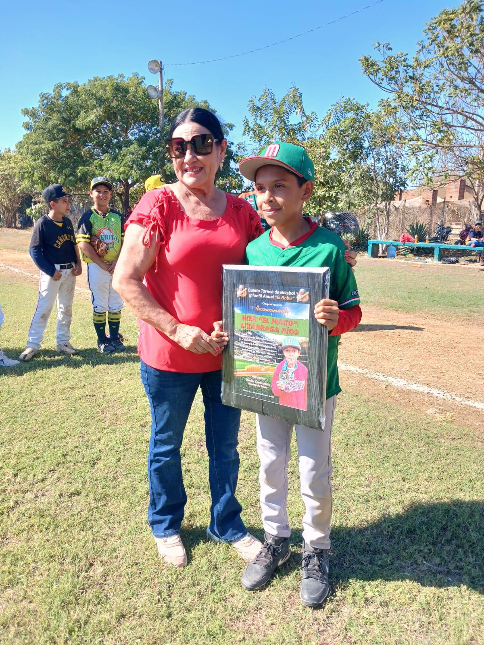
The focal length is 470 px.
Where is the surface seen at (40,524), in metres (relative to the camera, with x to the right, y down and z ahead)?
(-1.19, 1.20, 2.77)

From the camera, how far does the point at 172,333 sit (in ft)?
7.00

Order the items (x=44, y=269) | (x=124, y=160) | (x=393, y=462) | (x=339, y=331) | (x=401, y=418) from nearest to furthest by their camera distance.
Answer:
(x=339, y=331) → (x=393, y=462) → (x=401, y=418) → (x=44, y=269) → (x=124, y=160)

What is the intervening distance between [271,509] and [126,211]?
2883 centimetres

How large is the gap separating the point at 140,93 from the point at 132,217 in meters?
28.0

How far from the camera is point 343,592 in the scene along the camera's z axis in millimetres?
2277

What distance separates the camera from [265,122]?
11.0m

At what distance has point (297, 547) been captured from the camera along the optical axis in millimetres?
2613

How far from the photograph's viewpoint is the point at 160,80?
54.9 feet

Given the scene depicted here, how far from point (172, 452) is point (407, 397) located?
3024mm

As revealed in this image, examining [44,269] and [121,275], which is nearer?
[121,275]

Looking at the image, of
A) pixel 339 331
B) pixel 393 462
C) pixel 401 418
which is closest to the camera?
pixel 339 331

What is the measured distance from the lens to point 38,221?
6262 millimetres

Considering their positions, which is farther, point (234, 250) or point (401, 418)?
point (401, 418)

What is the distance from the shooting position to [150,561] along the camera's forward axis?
2467 millimetres

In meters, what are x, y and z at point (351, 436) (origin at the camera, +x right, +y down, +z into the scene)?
(0.91, 0.94, 3.85)

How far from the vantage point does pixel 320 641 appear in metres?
2.02

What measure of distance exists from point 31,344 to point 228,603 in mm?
4868

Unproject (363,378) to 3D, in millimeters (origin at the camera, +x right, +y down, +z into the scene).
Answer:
(1372, 635, 5258)

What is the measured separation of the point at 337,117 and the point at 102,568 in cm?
1192

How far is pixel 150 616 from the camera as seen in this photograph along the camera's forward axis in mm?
2127

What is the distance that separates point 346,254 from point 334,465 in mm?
1572

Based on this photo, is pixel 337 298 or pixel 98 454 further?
pixel 98 454
